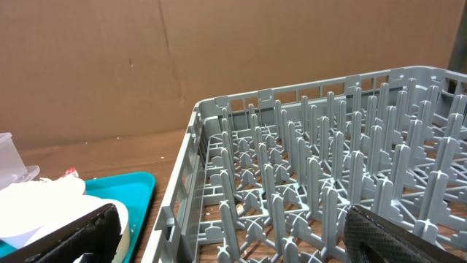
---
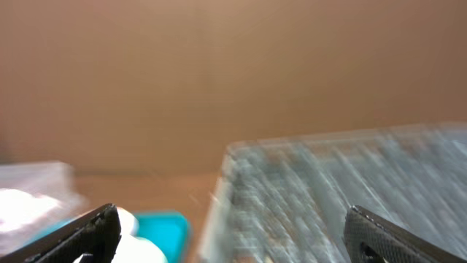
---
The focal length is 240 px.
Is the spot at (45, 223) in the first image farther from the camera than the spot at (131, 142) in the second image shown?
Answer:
No.
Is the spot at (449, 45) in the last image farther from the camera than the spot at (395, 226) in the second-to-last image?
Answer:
Yes.
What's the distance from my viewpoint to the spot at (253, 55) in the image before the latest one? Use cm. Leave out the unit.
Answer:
56
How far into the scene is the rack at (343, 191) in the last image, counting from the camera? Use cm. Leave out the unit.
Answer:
51
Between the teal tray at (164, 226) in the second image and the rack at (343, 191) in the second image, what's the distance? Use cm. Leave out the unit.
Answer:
38
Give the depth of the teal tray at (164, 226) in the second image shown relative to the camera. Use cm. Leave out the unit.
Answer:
47
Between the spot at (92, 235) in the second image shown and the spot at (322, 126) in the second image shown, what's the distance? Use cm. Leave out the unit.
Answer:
58
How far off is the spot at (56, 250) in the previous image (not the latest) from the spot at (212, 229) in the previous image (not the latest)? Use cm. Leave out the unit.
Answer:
26
